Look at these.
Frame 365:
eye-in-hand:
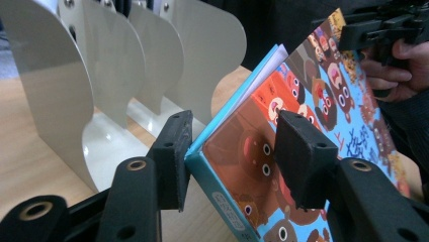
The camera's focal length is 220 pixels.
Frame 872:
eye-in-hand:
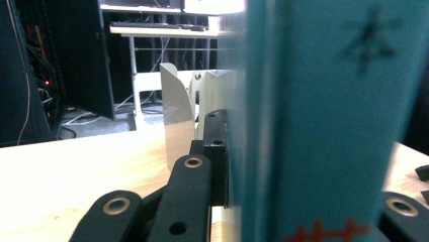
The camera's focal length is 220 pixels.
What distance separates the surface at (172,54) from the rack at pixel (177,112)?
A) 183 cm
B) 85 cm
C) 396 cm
A)

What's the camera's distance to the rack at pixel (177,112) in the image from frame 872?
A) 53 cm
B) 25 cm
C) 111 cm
B)

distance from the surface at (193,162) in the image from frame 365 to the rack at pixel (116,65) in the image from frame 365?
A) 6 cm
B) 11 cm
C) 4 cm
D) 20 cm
D)

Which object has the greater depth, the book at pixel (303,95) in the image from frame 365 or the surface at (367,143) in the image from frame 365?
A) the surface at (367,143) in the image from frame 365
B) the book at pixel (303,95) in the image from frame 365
A)

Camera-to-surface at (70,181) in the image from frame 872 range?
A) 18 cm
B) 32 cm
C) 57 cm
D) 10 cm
B)

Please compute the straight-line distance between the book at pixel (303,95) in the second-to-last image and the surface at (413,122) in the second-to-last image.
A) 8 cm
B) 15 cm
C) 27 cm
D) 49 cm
C)

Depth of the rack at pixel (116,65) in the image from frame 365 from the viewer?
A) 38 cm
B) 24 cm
B)

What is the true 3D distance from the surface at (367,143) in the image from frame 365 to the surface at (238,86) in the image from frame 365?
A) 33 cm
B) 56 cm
A)

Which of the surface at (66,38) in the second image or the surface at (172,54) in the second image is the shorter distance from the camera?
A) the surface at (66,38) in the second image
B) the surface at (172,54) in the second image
A)

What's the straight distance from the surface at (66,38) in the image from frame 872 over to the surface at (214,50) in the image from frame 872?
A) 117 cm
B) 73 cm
A)

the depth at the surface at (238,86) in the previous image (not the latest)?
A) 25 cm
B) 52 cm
B)

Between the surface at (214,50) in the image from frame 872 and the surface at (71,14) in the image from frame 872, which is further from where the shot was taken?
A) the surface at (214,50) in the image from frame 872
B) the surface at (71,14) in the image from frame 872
A)

